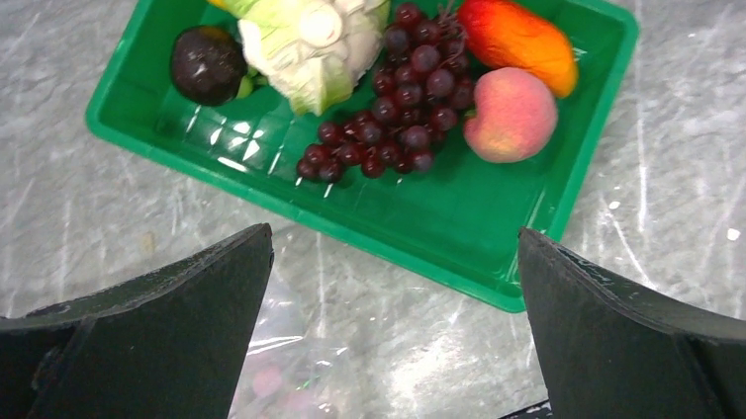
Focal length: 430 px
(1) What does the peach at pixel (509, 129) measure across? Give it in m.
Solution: Around 0.062 meters, I'd say.
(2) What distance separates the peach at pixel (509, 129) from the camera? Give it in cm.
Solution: Estimated at 31.1 centimeters.
